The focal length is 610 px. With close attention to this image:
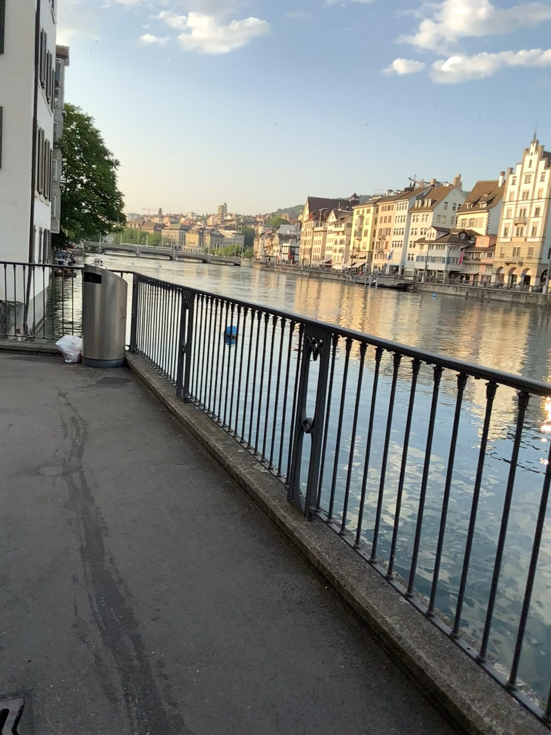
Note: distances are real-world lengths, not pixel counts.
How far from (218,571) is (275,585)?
28cm

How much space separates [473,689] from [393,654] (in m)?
0.37

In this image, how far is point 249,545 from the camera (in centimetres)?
306

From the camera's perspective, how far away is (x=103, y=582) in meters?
2.62

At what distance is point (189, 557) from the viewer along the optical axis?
9.51 ft

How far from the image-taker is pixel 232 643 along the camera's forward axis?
7.50 feet

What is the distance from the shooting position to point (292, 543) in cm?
303

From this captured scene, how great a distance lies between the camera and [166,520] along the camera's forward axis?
328 centimetres

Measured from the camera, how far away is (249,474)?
3645mm

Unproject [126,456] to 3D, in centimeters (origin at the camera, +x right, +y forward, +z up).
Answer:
(-103, 418, -62)

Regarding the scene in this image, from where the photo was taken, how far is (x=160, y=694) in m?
2.00

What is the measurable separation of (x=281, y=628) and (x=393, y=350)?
3.86 ft

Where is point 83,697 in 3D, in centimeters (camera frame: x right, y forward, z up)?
(-62, 197, -107)

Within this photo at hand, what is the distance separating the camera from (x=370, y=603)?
2.38 m

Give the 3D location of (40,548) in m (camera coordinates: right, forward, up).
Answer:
(-1.11, 2.86, -0.86)
